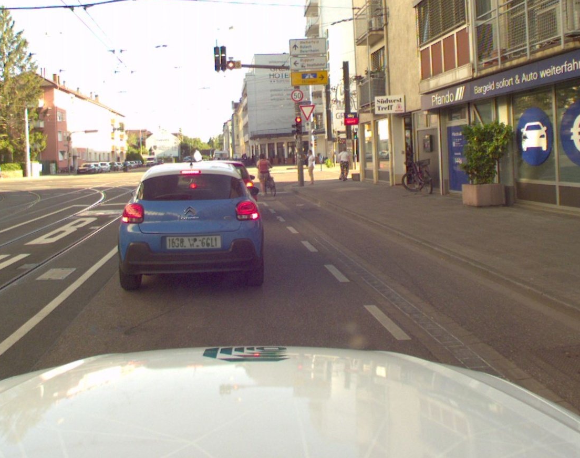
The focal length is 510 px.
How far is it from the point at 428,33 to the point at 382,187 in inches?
249

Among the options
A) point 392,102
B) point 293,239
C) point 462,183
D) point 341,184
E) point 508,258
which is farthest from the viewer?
point 341,184

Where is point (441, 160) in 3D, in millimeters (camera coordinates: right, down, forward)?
(4296, -2021, 15126)

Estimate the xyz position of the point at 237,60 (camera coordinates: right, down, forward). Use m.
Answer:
(-2.45, -7.66, 22.44)

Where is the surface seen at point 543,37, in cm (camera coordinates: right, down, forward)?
(460, -350, 947)

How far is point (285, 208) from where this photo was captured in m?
15.5

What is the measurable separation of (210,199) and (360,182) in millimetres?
17247

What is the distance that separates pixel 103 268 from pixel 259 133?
67207 millimetres

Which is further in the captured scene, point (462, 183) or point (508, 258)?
point (462, 183)

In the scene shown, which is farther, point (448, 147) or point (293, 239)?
point (448, 147)

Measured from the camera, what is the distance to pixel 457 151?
14413 mm

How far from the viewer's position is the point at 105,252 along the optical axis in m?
8.30

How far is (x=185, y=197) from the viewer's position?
5.68 meters

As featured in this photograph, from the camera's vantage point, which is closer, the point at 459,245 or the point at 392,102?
the point at 459,245

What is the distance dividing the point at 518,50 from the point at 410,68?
7009mm

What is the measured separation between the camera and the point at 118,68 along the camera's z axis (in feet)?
64.7

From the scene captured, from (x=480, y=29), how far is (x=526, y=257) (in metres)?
6.58

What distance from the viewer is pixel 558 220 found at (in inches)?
373

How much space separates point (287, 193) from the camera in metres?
21.0

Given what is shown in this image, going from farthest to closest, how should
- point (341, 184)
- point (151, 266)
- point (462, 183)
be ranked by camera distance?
point (341, 184) > point (462, 183) > point (151, 266)

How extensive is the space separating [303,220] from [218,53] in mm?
12831

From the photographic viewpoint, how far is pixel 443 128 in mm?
14930

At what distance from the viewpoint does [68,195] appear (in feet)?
72.9
